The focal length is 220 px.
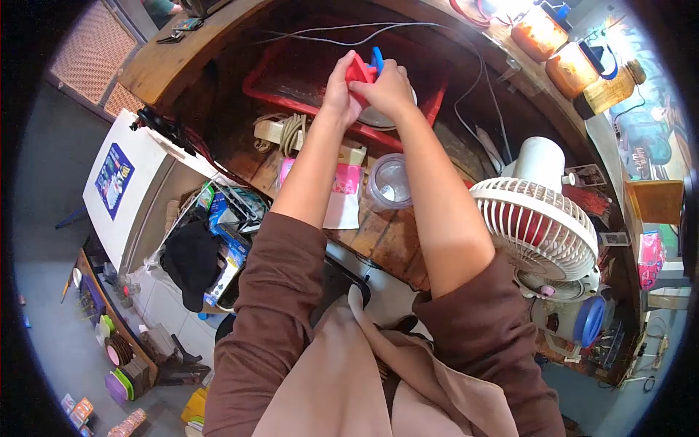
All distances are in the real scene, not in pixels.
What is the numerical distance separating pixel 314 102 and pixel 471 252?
0.354 metres

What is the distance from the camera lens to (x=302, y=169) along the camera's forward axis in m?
0.281

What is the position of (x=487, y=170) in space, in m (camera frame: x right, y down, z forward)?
(0.343, -0.143, 0.496)

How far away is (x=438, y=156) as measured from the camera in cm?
22.5

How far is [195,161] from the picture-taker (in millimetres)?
665

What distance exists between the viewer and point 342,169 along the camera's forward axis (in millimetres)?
412

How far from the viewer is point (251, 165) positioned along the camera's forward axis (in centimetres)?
44.1

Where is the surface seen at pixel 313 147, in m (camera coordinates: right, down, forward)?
(-0.056, -0.103, 0.282)

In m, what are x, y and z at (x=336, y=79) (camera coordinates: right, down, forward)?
(-0.026, -0.204, 0.265)

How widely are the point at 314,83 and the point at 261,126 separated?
0.437ft

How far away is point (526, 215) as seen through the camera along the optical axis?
21.6 cm

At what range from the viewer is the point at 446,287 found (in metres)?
0.200

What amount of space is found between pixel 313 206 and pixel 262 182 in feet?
0.734

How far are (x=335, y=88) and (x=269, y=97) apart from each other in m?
0.164

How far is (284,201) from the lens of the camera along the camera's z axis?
27.4 centimetres

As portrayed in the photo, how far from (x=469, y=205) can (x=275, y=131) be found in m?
0.357

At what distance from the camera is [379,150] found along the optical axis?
46.3 cm
